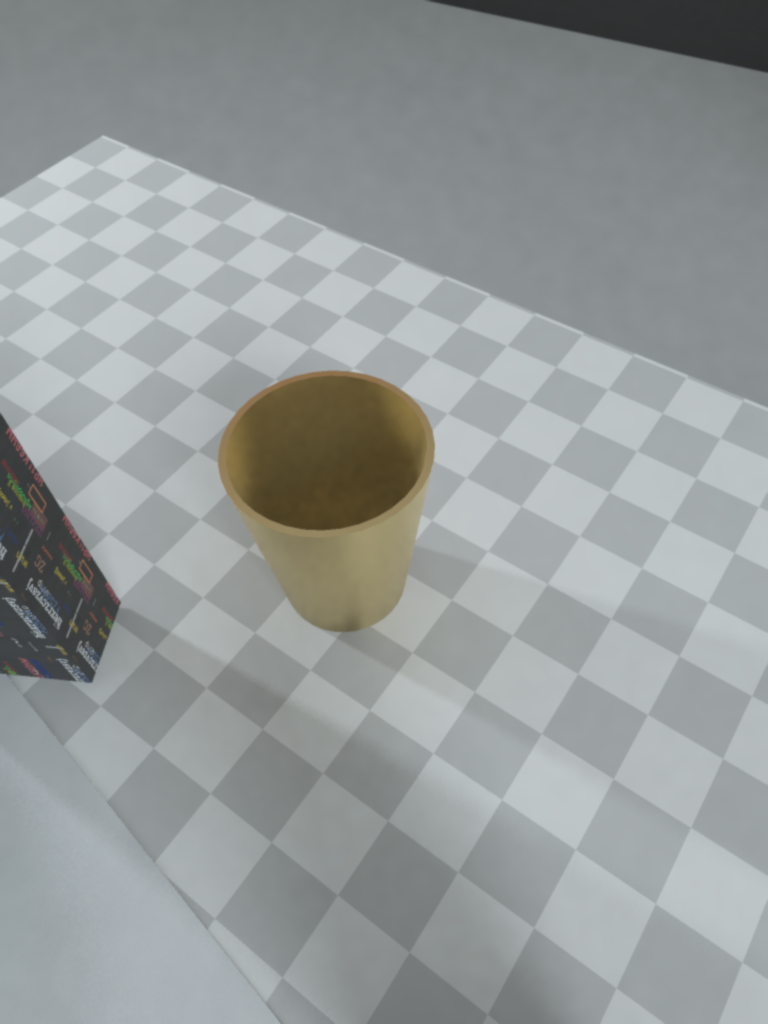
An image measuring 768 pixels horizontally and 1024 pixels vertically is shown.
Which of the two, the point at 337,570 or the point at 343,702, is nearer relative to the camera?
the point at 337,570

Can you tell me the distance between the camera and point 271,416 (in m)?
0.323

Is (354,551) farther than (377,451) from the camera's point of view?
No

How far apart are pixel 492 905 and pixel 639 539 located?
0.601 ft

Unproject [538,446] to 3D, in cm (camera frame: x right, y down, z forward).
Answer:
(8.3, -3.5, 42.0)

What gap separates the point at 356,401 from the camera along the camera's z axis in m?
0.328

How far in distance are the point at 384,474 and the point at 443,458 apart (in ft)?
0.247

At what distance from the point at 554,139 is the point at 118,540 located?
2.097 metres

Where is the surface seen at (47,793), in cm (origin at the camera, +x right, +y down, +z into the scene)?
(-13.8, 11.6, 32.0)

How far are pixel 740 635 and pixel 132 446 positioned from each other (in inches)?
12.74

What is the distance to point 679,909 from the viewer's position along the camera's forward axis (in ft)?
0.947

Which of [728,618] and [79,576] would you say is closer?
[79,576]

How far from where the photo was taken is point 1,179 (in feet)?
6.898

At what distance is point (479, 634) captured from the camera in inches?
14.05

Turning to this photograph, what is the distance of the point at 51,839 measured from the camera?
1.016ft

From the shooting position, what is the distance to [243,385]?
45.5 centimetres

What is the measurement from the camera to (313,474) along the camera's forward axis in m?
0.358
